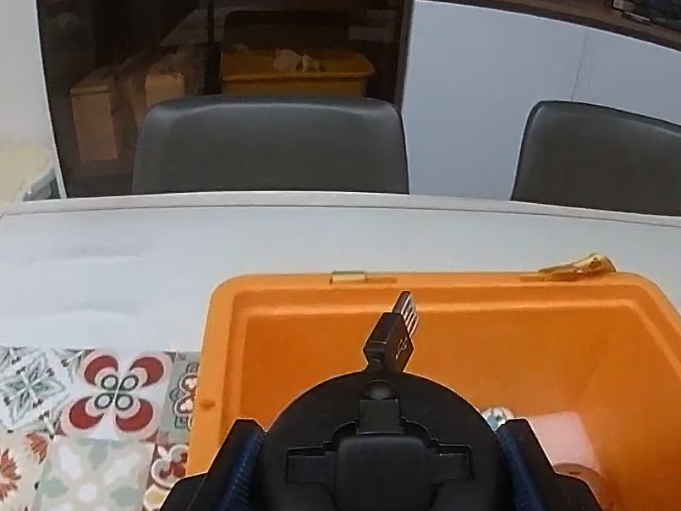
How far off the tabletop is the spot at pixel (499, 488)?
9.5 in

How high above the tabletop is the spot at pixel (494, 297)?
5.4 in

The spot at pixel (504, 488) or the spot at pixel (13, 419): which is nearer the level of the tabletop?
The spot at pixel (13, 419)

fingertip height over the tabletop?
8.8 in

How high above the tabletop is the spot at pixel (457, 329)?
4.5 in

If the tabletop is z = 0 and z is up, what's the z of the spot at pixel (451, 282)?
5.7 in

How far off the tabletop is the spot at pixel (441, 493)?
9.5 in

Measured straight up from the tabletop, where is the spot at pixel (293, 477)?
9.5 in

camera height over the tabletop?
13.1 in

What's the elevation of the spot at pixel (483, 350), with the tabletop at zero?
3.8 in

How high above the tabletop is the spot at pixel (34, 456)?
0.0 in

